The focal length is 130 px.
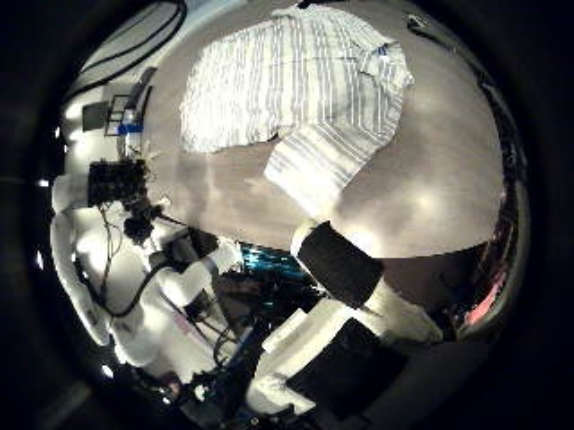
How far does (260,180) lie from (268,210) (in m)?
0.08

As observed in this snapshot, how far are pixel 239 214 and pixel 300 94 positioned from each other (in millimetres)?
347

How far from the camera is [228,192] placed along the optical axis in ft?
1.28

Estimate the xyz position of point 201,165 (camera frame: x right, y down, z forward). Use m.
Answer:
(-0.272, -0.155, 0.406)

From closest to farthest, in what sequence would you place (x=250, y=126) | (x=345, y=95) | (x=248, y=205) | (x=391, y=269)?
(x=345, y=95), (x=250, y=126), (x=248, y=205), (x=391, y=269)

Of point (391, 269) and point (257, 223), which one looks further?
point (391, 269)

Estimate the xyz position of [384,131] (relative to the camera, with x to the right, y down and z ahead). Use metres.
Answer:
(0.196, -0.153, 0.195)

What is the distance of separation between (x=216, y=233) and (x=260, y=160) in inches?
12.39

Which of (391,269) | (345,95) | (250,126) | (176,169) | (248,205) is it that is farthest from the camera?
(391,269)

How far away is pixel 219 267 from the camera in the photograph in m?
0.47

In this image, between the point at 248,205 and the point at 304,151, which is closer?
the point at 304,151

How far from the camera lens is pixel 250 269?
569 millimetres

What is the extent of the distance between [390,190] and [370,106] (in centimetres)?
17.6

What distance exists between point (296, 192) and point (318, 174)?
2.52 inches

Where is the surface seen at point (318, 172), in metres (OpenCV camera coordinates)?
(0.078, -0.083, 0.281)

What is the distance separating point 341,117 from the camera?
22.5 centimetres

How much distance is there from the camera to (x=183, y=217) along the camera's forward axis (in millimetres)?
530

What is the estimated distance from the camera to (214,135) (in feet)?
1.11

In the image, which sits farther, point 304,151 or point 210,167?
point 210,167

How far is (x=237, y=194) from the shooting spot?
37.8cm

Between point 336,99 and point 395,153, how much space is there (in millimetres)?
160

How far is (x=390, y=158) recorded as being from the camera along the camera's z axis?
21.6 cm

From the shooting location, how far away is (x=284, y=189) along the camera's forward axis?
0.32m
